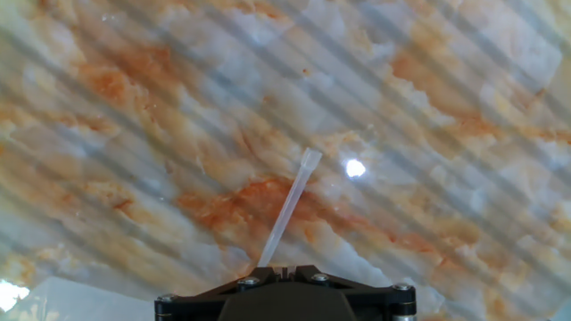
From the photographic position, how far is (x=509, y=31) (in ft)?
1.128

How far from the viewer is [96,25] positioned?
13.32 inches

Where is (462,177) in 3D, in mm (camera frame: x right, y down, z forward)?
(160, 11, 374)

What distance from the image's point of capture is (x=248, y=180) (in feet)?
1.216

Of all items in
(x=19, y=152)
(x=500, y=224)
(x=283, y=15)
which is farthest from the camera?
(x=500, y=224)

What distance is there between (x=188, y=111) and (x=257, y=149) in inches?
2.71

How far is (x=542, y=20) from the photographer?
342 mm

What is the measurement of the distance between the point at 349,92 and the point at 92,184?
24.7 cm

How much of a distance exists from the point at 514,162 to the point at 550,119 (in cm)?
4.9

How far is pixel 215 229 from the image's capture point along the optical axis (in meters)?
0.381

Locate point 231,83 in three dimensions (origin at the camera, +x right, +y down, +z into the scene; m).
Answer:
(-0.050, -0.072, 0.351)

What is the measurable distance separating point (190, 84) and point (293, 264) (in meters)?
0.193

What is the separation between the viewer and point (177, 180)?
369mm

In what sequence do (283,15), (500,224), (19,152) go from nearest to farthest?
(283,15) → (19,152) → (500,224)

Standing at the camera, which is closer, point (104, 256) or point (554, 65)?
point (554, 65)

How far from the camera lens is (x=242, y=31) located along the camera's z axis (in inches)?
13.43

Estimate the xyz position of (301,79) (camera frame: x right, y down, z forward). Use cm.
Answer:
(1.1, -7.5, 35.1)

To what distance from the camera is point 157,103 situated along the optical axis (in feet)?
1.160

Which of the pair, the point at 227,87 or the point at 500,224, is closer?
the point at 227,87

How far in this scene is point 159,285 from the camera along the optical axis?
0.392 metres

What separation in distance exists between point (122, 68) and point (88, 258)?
18.2 cm

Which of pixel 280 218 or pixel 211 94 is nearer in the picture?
pixel 211 94

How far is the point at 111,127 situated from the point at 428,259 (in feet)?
1.048
